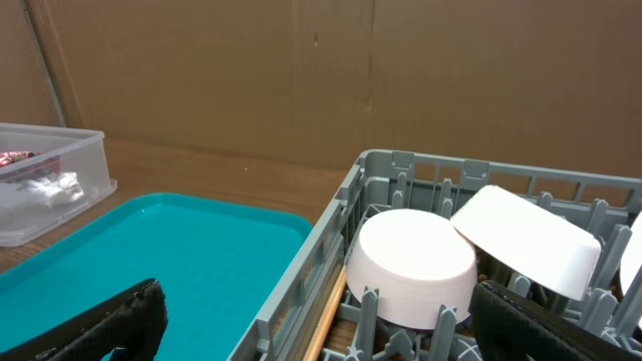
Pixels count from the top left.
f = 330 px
Before approaching the chopstick near 326,313, the arm must first move 1 cm right and 15 cm down.
The range from the camera to the chopstick near 326,313 is 28 cm.
